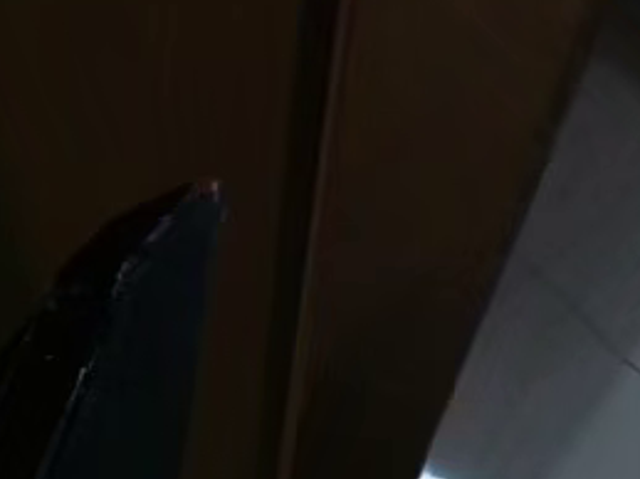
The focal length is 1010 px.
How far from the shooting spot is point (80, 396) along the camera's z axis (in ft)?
0.258

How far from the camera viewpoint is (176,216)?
101 mm

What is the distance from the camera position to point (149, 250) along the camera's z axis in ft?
0.309

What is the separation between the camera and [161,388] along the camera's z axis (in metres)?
0.096

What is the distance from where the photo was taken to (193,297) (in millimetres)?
106

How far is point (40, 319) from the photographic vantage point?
86 millimetres

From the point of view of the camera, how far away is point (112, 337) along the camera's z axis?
3.31 inches
